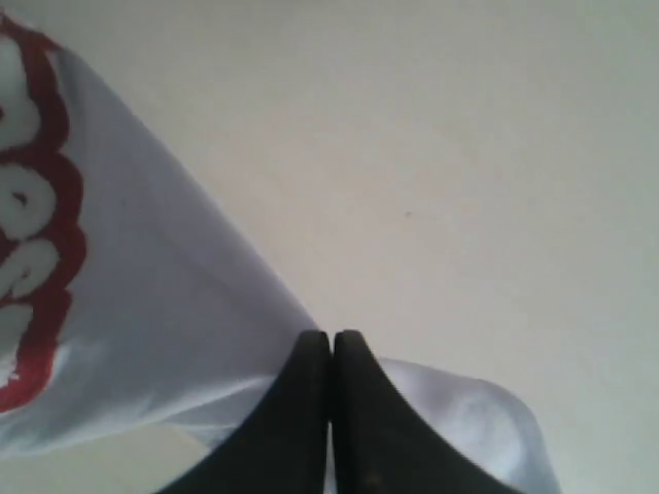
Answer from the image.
- What's the depth to pixel <524, 206>? Round it. Write numbers in words.
- thirty-six centimetres
- Give me the range from the camera to pixel <137, 128>. Round it. Write numbers in words.
- twenty-eight centimetres
- what's the real distance pixel <137, 128> to pixel <408, 358>
Round it. Write numbers in words.
- twenty-one centimetres
- Need depth of pixel <462, 260> from the camera. Round it. Write numbers in words.
- thirty-four centimetres
- Is it more than 56 centimetres from the camera to pixel <378, 280>? Reply YES or NO.
- NO
- How far is pixel <305, 240> from where the picture was taken? Round it. Write numbers in words.
- thirty centimetres
- what depth is pixel <313, 151> at
Round it. Write numbers in words.
- thirty-one centimetres
